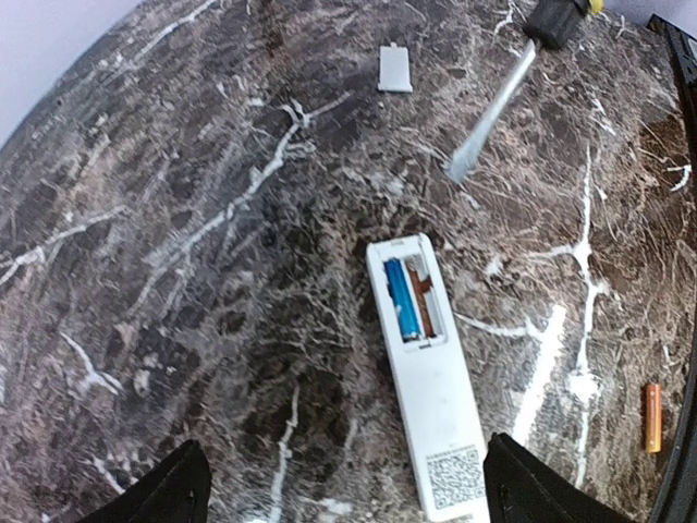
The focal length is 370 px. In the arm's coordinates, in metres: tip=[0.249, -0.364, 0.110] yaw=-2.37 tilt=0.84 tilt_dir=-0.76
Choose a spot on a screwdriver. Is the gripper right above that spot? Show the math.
Screwdriver: at (550, 26)
Where the gripper would land: (355, 440)
Offset right in the image ≈ 0.057 m
Offset up in the image ≈ 0.096 m
Image right, in the arm's axes = (cos(yaw), sin(yaw)) = (cos(-2.37), sin(-2.37)) = (-0.717, -0.697)
Image up, in the arm's axes = (-sin(yaw), cos(yaw)) = (0.697, -0.717)
Move = offset right * image right + offset up * image up = 0.057 * (-0.717, -0.697) + 0.096 * (0.697, -0.717) = (0.026, -0.109) m
New position = tip + move = (0.249, -0.364) + (0.026, -0.109) = (0.275, -0.473) m
Length of the move = sqrt(0.026^2 + (-0.109)^2) = 0.112 m
Lined up (within 0.02 m)? 0.112 >= 0.02, so no
